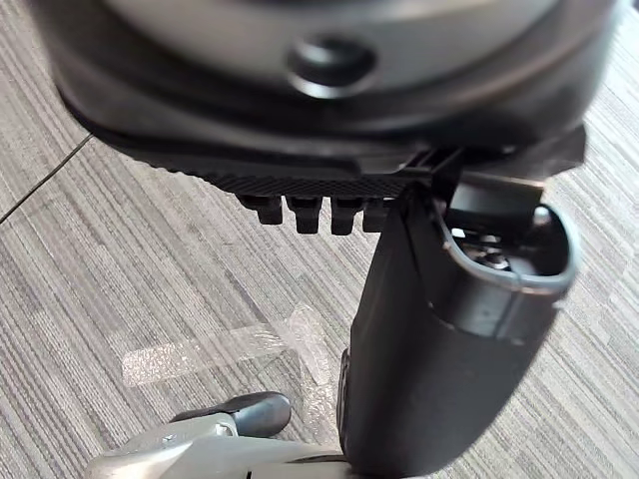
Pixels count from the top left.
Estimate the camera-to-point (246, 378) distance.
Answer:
Depth: 554 millimetres.
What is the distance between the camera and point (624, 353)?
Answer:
Approximately 630 millimetres.
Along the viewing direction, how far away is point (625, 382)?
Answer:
The camera is 617 millimetres from point (625, 382).
